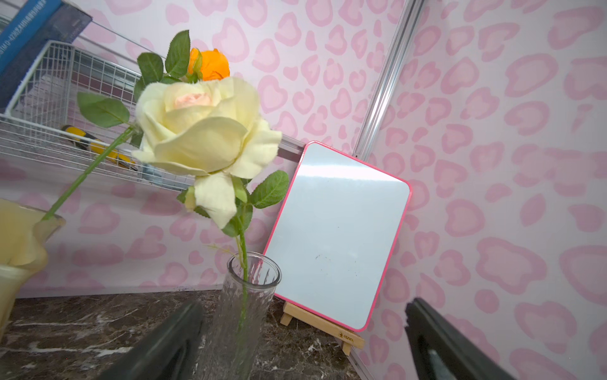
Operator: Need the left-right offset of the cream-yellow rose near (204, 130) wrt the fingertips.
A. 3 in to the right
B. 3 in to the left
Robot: B. 3 in to the left
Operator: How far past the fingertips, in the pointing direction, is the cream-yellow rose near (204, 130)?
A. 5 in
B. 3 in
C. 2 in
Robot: B. 3 in
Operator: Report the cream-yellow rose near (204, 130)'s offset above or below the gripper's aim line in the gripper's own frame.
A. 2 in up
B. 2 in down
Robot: A. 2 in up
